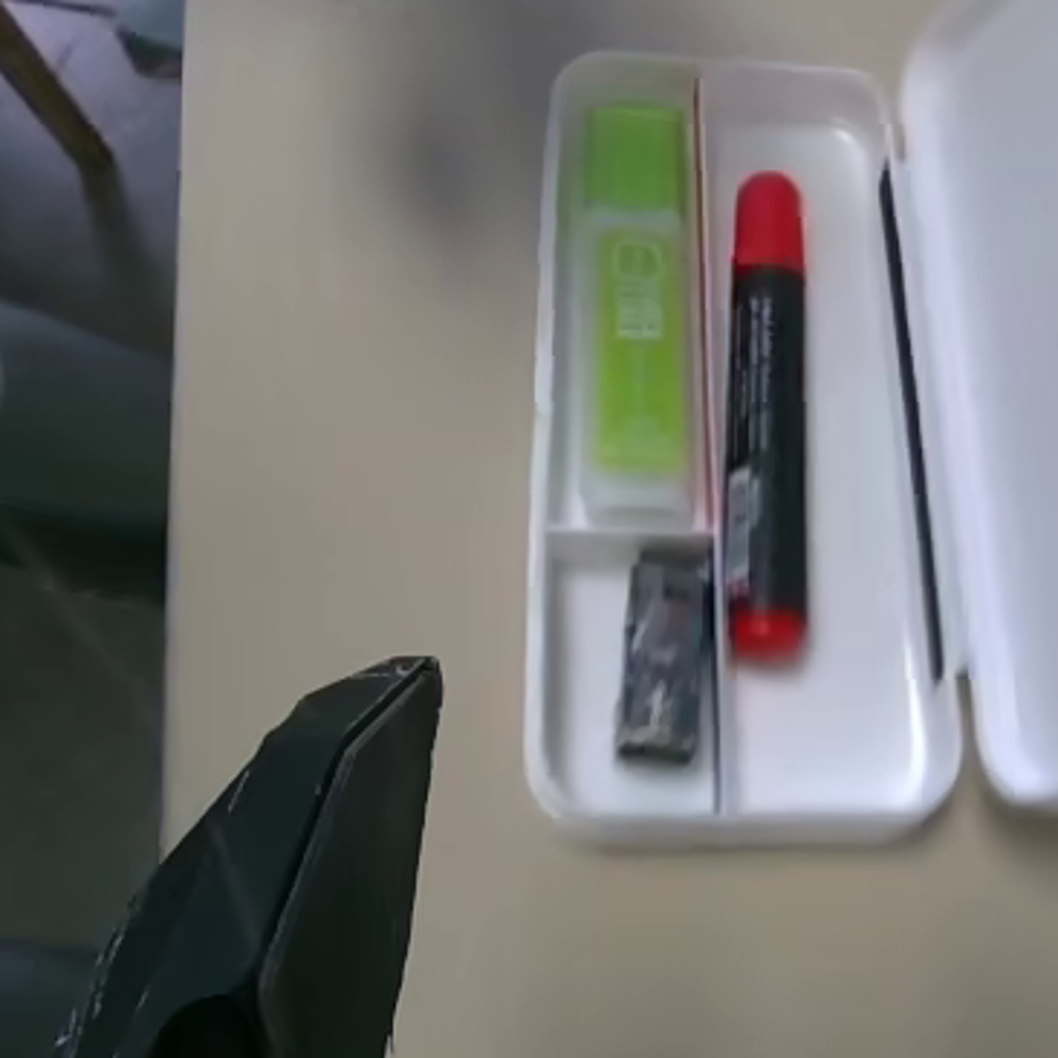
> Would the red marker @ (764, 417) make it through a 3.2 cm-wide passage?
Yes.
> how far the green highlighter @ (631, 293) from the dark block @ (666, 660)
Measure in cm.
9.1 cm.
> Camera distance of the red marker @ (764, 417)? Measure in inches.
10.0 in.
